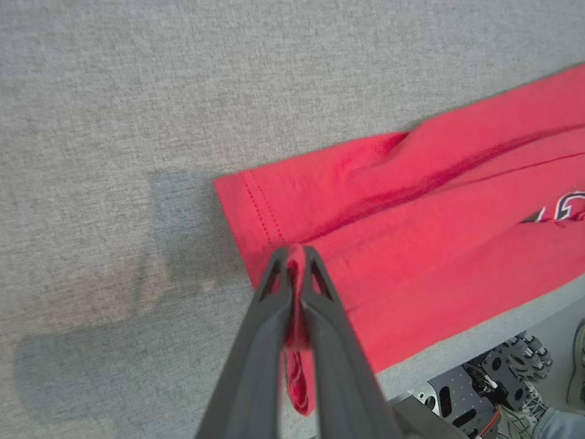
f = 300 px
the depth at point (218,34) (cm)? Leave out the unit.
Answer:
13.1
Give me the depth of point (100,172). Measure in cm. Leave out the unit.
Answer:
12.3
Distance of point (426,356) from camera < 50 centimeters?
Answer:
yes
Check whether the distance from the camera to point (161,201) exceeds 8 centimeters.
Answer:
yes
What is the true 3D distance from point (541,39) to point (100,172) (cm)? Leave out the unit.
Answer:
28.2
So how far is point (426,356) from point (238,272) (cm)? Leave out the unit.
Answer:
14.7
Point (238,272) or point (541,39): which one is farther away from the camera?
Answer:
point (541,39)
